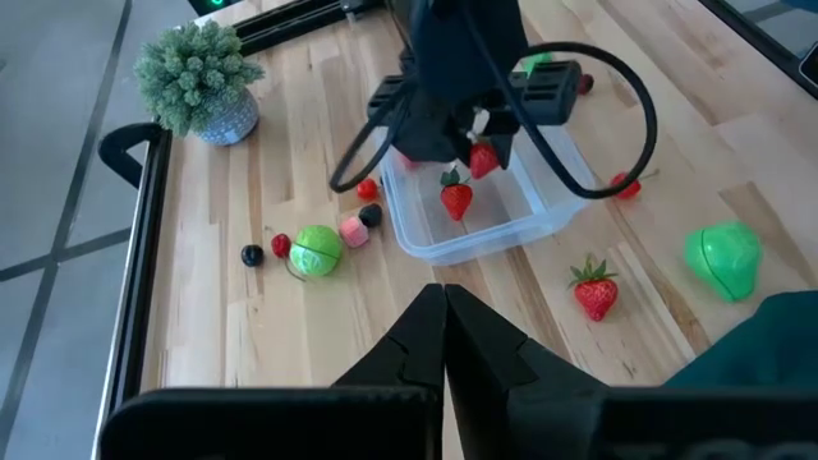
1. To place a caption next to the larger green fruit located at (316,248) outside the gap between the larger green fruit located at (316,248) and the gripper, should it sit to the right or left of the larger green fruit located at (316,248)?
left
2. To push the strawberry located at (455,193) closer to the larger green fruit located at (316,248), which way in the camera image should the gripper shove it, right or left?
left
